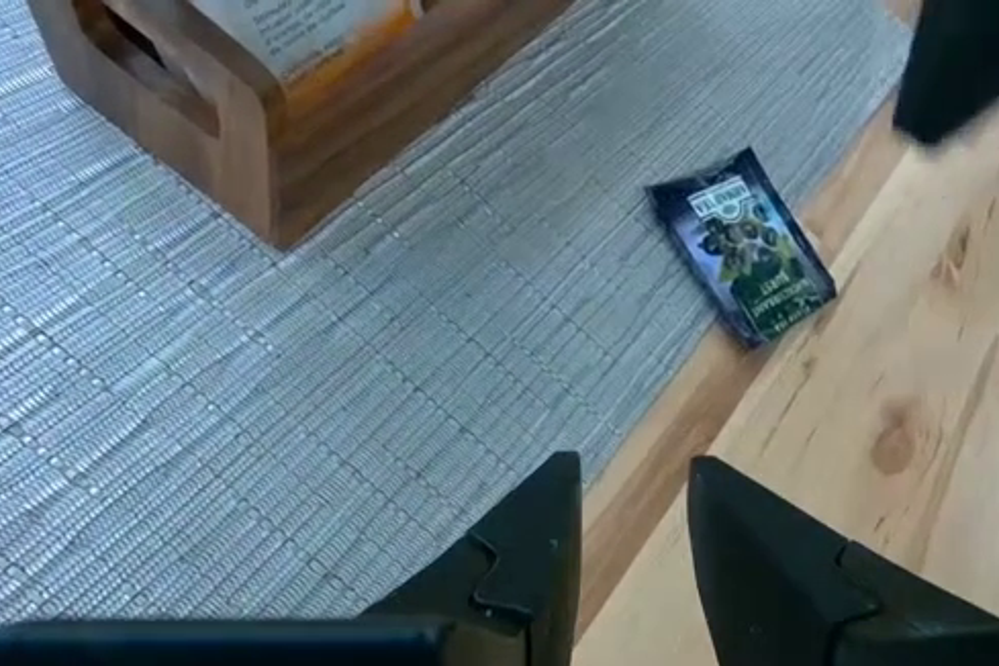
Q: lateral offset of the dark tea packet from the end effector's fingertips. [millimeters] No need to be exact. Say it as you would aloud. forty-four millimetres right
If the hand keeps moving straight where it points, how far until the fingertips are level with the dark tea packet, in millimeters? No need to be exact. Say it as you would aloud. one hundred eighty-three millimetres
What vertical correction in the tool frame aligns the tool tip with the dark tea packet, in millimeters? No need to be exact. Say it as you would aloud. twenty-seven millimetres up
